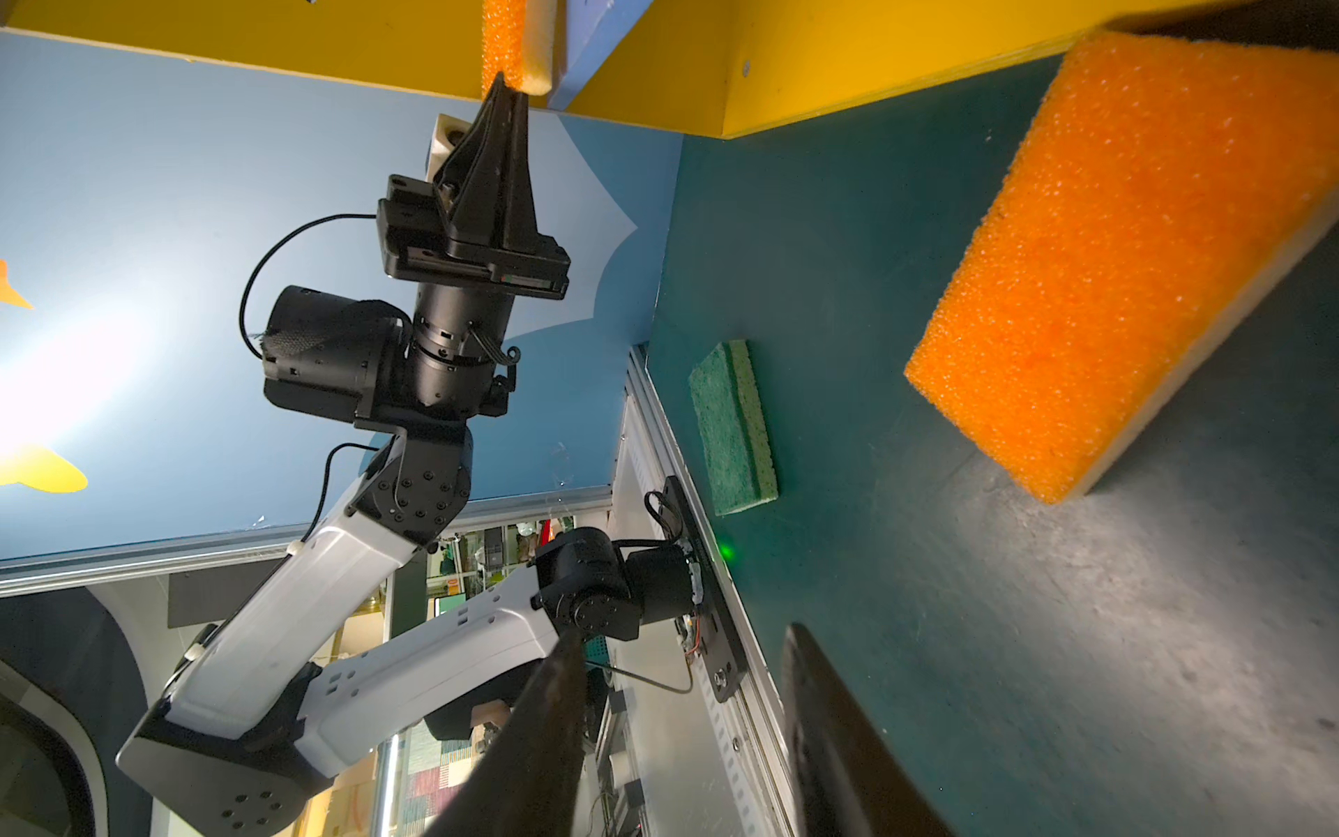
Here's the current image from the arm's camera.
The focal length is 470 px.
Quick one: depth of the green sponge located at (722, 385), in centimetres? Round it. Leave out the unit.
36
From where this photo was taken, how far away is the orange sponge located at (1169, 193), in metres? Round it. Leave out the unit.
0.12
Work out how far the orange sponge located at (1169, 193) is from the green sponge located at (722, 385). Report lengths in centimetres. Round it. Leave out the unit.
26
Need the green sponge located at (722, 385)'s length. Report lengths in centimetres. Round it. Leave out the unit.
12
